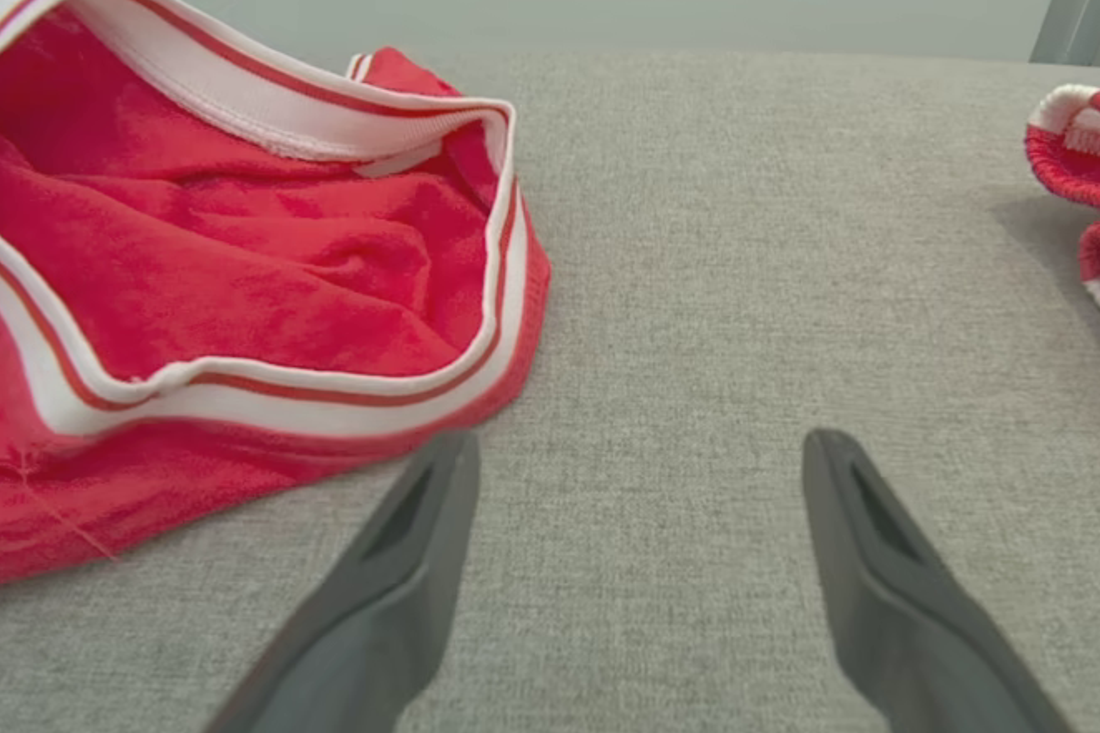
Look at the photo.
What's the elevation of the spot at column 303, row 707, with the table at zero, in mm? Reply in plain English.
Its height is 83 mm.
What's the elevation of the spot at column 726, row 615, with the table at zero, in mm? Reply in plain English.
It's 0 mm up.
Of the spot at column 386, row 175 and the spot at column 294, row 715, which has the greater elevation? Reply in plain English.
The spot at column 294, row 715 is higher.
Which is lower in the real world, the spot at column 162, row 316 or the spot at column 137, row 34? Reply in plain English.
It's the spot at column 162, row 316.
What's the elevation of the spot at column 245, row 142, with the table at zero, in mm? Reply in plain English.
It's 33 mm up.
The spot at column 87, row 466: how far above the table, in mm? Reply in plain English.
It's 22 mm up.
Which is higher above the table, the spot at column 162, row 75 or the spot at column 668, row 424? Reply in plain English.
The spot at column 162, row 75 is higher.
